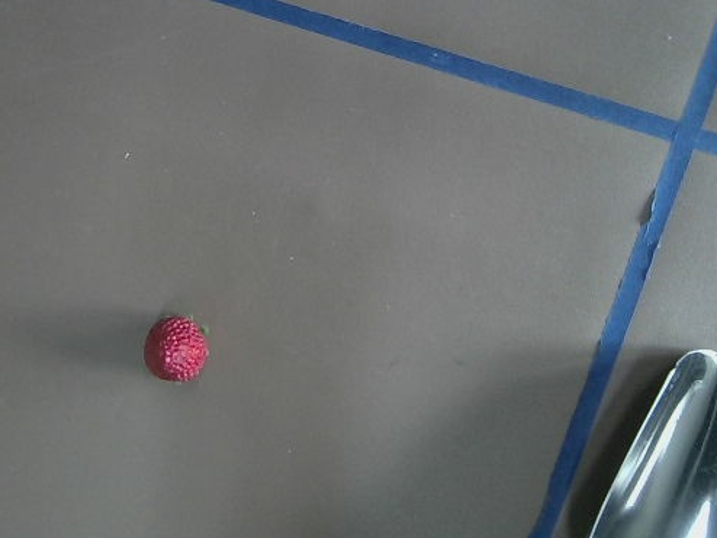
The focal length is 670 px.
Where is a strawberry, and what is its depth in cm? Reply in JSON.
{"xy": [176, 342], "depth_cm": 31.9}
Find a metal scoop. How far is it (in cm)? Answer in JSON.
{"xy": [672, 495], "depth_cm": 29.7}
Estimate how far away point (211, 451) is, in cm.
34.5
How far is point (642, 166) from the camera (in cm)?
31.6
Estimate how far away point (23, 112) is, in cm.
35.8
